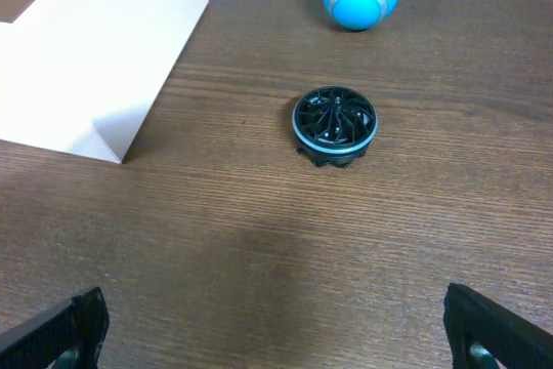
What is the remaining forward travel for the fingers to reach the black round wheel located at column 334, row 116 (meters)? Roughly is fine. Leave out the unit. 0.13
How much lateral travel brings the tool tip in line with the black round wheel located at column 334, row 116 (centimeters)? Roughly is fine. right 4
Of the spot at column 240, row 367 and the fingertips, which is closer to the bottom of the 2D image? the spot at column 240, row 367
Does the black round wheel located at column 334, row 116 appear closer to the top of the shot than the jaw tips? yes
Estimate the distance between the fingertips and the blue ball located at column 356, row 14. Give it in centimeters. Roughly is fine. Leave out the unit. 24
